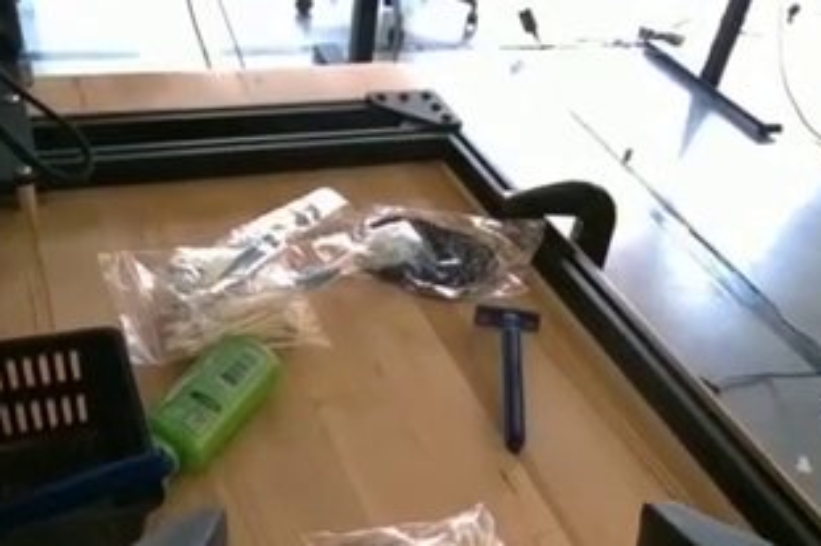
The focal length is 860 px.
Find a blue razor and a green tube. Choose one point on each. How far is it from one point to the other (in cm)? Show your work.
Blue razor: pixel (510, 367), depth ~ 47.4 cm
Green tube: pixel (212, 402), depth ~ 41.1 cm
Difference across the image ~ 15.5 cm
Depth difference = 47.4 - 41.1 = 6.3 cm
Distance = sqrt(difference across the image**2 + depth difference**2) = sqrt(15.5**2 + 6.3**2) = 16.7 cm
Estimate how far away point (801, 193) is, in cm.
259.9
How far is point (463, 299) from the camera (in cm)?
53.6
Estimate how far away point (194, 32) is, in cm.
295.0
